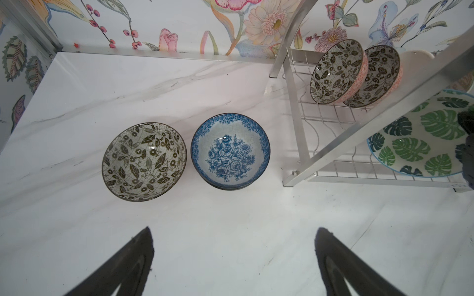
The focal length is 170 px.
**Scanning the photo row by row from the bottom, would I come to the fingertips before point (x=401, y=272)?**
No.

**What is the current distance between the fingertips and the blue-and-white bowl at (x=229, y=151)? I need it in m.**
Roughly 0.203 m.

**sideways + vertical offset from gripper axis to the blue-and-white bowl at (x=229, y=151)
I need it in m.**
0.009 m to the left, then 0.055 m down.

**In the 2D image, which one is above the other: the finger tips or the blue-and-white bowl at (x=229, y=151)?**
The blue-and-white bowl at (x=229, y=151).

